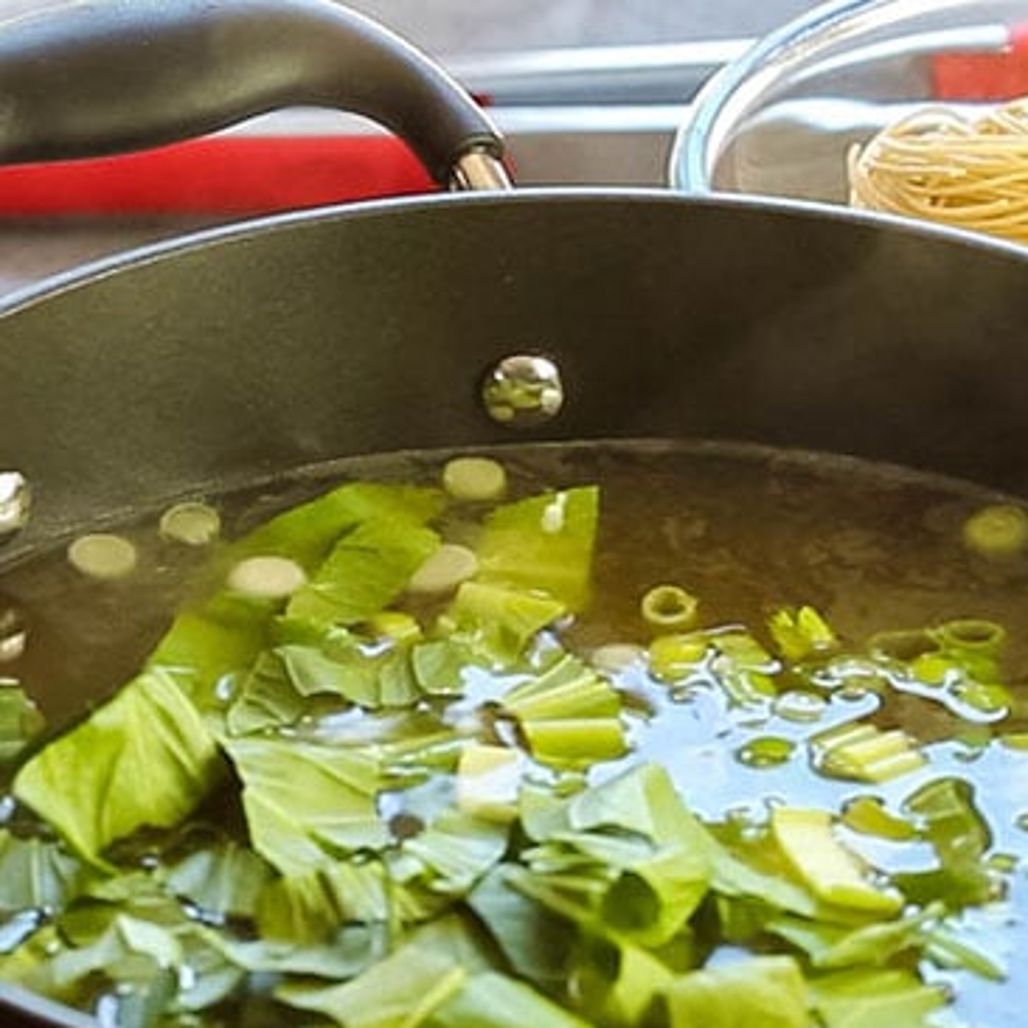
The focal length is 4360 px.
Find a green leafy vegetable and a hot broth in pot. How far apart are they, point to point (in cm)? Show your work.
Green leafy vegetable: pixel (124, 768), depth: about 71.6 cm
Hot broth in pot: pixel (596, 771), depth: about 72.7 cm
Difference in the image plane: about 7.8 cm
Depth difference = 72.7 - 71.6 = 1.1 cm
Straight-line distance = sqrt(difference in the image plane^2 + depth difference^2) = sqrt(7.8^2 + 1.1^2) = 7.9 cm
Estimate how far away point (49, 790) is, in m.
0.715
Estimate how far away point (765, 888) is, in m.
0.677
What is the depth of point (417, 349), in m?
0.811
